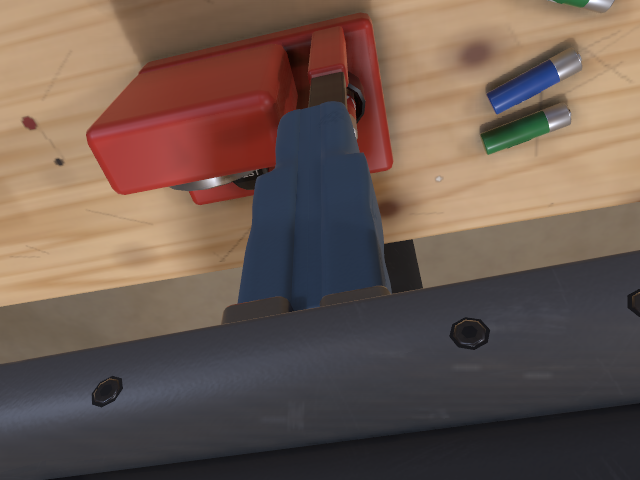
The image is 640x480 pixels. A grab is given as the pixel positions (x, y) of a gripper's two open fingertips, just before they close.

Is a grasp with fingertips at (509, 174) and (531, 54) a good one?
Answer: No

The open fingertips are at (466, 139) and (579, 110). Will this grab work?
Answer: Yes

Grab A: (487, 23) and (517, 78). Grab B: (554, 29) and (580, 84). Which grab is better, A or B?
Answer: B

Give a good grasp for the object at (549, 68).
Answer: [[472, 108], [594, 53]]

